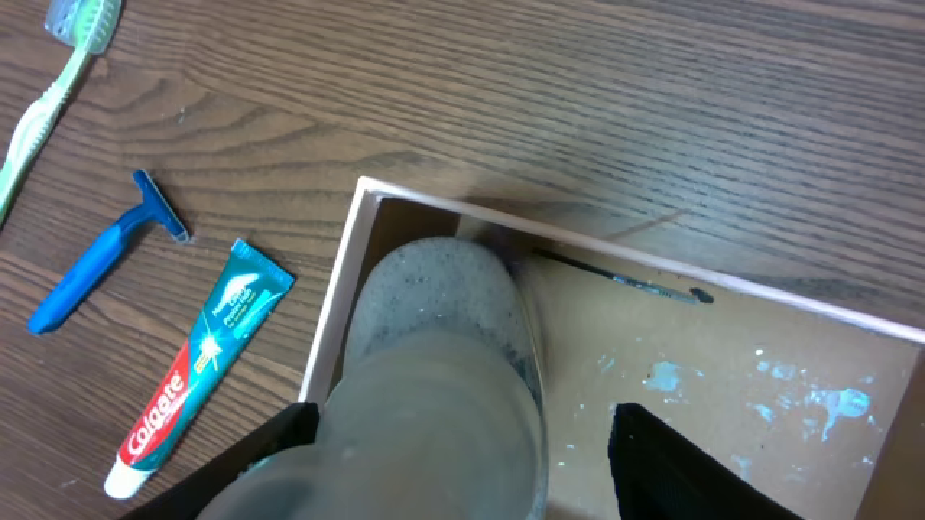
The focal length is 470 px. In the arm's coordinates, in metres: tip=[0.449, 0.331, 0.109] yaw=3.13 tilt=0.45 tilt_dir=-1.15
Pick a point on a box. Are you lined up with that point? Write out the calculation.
Box: at (775, 373)
Going straight down, the gripper lands at: (510, 331)
Gap right in the picture ≈ 0.104 m
Gap up in the picture ≈ -0.012 m
Picture right, in the arm's axes = (cos(yaw), sin(yaw)) = (cos(3.13), sin(3.13)) = (-1.000, 0.012)
Picture up, in the arm's axes = (-sin(yaw), cos(yaw)) = (-0.012, -1.000)
Move = gap right * picture right + gap up * picture up = 0.104 * (-1.000, 0.012) + (-0.012) * (-0.012, -1.000) = (-0.104, 0.013) m
New position = tip + move = (0.449, 0.331) + (-0.104, 0.013) = (0.345, 0.344) m
Length of the move = sqrt((-0.104)^2 + 0.013^2) = 0.105 m
Lined up (within 0.02 m)? 0.105 >= 0.02, so no
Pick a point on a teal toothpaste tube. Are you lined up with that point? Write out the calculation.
Teal toothpaste tube: at (252, 286)
Going straight down, the gripper lands at: (510, 331)
Gap right in the picture ≈ -0.124 m
Gap up in the picture ≈ 0.017 m
Picture right, in the arm's axes = (cos(yaw), sin(yaw)) = (cos(3.13), sin(3.13)) = (-1.000, 0.012)
Picture up, in the arm's axes = (-sin(yaw), cos(yaw)) = (-0.012, -1.000)
Move = gap right * picture right + gap up * picture up = -0.124 * (-1.000, 0.012) + 0.017 * (-0.012, -1.000) = (0.124, -0.018) m
New position = tip + move = (0.449, 0.331) + (0.124, -0.018) = (0.573, 0.313) m
Length of the move = sqrt(0.124^2 + (-0.018)^2) = 0.125 m
Lined up (within 0.02 m)? 0.125 >= 0.02, so no
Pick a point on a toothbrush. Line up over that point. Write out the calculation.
Toothbrush: at (81, 20)
Going straight down, the gripper lands at: (510, 331)
Gap right in the picture ≈ -0.223 m
Gap up in the picture ≈ 0.153 m
Picture right, in the arm's axes = (cos(yaw), sin(yaw)) = (cos(3.13), sin(3.13)) = (-1.000, 0.012)
Picture up, in the arm's axes = (-sin(yaw), cos(yaw)) = (-0.012, -1.000)
Move = gap right * picture right + gap up * picture up = -0.223 * (-1.000, 0.012) + 0.153 * (-0.012, -1.000) = (0.221, -0.156) m
New position = tip + move = (0.449, 0.331) + (0.221, -0.156) = (0.670, 0.175) m
Length of the move = sqrt(0.221^2 + (-0.156)^2) = 0.271 m
Lined up before moving (within 0.02 m)? 0.271 >= 0.02, so no
